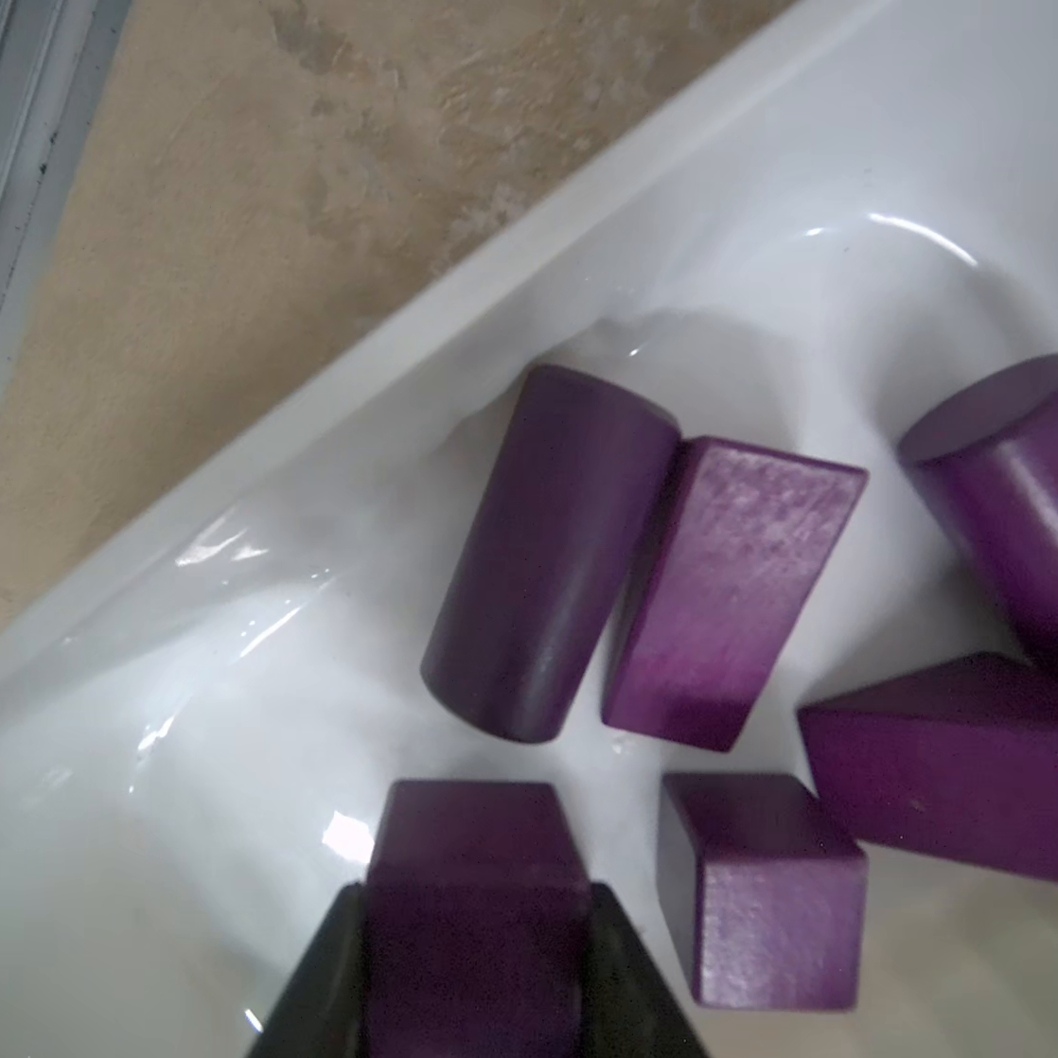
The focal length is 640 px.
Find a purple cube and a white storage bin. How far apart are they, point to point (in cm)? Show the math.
Purple cube: at (469, 836), depth ≈ 8.8 cm
White storage bin: at (287, 472), depth ≈ 7.4 cm
Gap in the image plane ≈ 5.0 cm
Depth gap = 8.8 - 7.4 = 1.4 cm
Distance = sqrt(gap in the image plane^2 + depth gap^2) = sqrt(5.0^2 + 1.4^2) = 5.2 cm
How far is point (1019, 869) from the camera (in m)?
0.114
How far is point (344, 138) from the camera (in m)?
0.129
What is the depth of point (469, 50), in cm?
12.6
